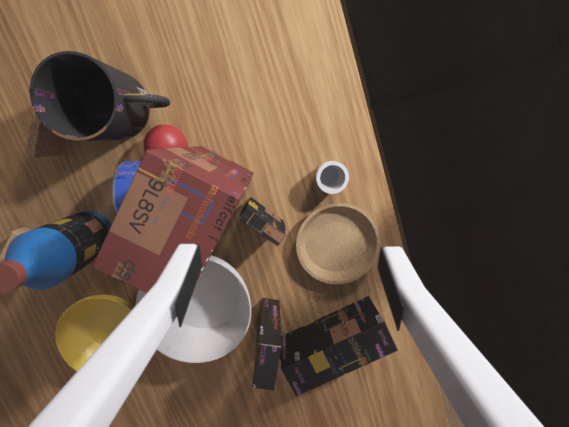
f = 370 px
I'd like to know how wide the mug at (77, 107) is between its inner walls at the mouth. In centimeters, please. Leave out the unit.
8.7

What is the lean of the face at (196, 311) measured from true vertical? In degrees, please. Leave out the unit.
90

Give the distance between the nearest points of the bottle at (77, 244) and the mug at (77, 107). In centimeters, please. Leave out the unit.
10.7

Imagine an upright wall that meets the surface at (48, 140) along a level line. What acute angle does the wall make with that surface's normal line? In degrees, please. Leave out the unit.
90

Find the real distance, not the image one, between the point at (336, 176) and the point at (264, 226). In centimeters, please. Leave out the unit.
14.1

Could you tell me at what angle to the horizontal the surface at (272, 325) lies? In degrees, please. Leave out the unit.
90

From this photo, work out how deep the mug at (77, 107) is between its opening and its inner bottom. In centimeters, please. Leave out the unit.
10.6

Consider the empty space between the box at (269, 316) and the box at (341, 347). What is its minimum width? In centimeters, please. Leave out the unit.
1.0

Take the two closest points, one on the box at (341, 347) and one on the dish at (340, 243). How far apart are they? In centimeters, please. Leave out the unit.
4.2

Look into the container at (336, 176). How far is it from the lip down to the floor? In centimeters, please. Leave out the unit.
3.7

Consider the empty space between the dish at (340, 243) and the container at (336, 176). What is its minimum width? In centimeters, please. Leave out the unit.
1.7

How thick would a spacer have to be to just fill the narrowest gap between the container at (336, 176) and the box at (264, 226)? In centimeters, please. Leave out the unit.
7.1

